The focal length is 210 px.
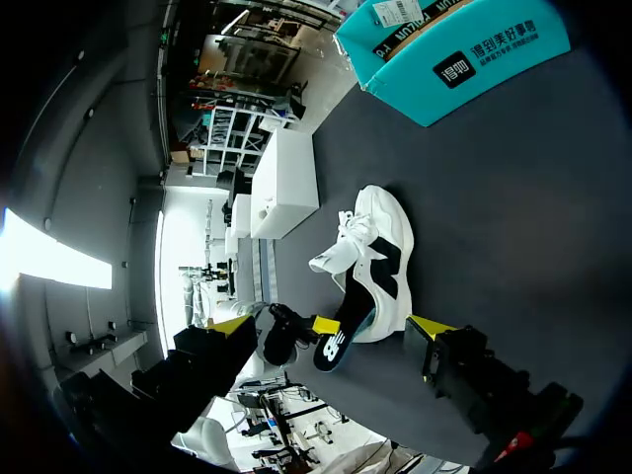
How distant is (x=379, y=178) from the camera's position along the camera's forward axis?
1.383 ft

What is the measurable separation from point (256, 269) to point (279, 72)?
16.197 feet

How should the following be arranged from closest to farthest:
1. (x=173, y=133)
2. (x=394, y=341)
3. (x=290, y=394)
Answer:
1. (x=394, y=341)
2. (x=290, y=394)
3. (x=173, y=133)

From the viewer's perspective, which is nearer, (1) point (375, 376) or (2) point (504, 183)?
(2) point (504, 183)

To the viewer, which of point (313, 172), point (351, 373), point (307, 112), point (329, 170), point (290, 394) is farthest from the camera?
point (307, 112)

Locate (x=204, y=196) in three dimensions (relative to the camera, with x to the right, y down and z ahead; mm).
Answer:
(-3055, -1143, 4278)

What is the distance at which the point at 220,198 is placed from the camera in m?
4.41

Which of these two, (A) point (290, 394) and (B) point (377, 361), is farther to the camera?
(A) point (290, 394)

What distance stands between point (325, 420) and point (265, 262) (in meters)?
2.46

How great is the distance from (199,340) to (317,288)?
585 millimetres

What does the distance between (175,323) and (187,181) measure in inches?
132.74

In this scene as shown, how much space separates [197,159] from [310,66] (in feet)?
11.21

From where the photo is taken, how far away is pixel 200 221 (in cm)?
415.0

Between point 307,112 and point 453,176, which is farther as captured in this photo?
point 307,112

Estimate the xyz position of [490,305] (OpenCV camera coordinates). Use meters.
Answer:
(0.227, 0.089, 0.222)

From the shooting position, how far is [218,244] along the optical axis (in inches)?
144.05

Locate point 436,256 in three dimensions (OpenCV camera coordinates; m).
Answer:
(0.173, 0.021, 0.308)

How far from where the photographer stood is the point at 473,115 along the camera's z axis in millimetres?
229

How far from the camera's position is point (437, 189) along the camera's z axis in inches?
12.00

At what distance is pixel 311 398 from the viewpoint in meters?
1.74

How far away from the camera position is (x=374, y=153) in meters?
0.43

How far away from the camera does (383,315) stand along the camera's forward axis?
1.019 feet

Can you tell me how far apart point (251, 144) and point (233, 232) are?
9.833 feet
